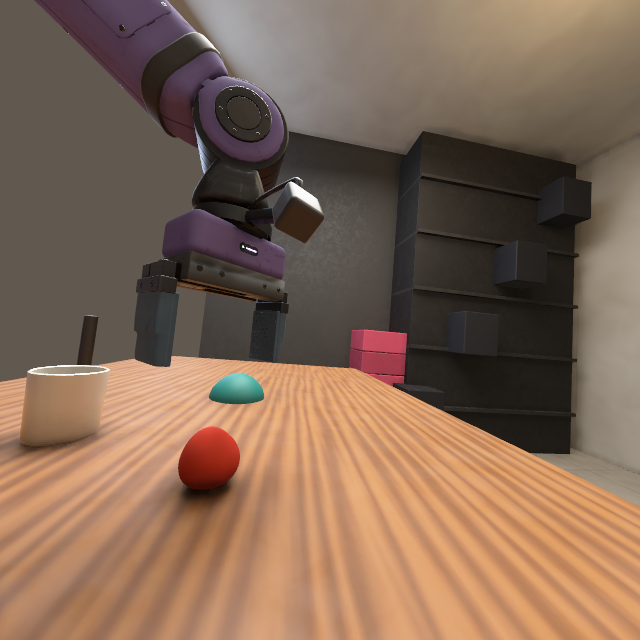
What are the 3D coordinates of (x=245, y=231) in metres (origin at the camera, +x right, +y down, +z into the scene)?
(-0.062, -0.074, 0.209)

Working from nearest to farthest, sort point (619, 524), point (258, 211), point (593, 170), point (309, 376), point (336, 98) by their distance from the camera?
point (258, 211) → point (619, 524) → point (309, 376) → point (336, 98) → point (593, 170)

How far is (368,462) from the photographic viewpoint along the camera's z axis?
287mm

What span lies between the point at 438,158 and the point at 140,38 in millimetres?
2698

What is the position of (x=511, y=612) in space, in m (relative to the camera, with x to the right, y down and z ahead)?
(0.104, 0.158, 0.135)

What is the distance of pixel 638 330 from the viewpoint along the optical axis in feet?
6.805

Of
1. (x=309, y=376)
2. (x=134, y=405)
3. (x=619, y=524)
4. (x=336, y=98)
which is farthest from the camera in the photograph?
(x=336, y=98)

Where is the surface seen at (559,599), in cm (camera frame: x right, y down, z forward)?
(13.9, 16.2, 14.4)

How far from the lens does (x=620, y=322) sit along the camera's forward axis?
219.0 cm

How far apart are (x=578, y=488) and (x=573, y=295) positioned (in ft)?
10.012

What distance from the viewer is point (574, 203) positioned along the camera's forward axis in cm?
217.7

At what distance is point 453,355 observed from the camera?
217.0 centimetres

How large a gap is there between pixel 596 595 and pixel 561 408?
3.061 m

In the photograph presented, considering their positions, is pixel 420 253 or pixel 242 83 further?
pixel 420 253

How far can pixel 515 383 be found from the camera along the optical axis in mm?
2247

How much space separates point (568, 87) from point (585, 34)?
377 mm

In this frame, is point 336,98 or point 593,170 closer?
point 336,98

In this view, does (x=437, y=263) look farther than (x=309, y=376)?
Yes

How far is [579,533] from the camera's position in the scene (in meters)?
0.201

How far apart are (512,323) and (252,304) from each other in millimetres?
2406

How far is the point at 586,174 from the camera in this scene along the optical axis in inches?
100.65

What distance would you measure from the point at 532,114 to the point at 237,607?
3.291 meters

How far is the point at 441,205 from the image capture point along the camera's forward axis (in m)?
2.229
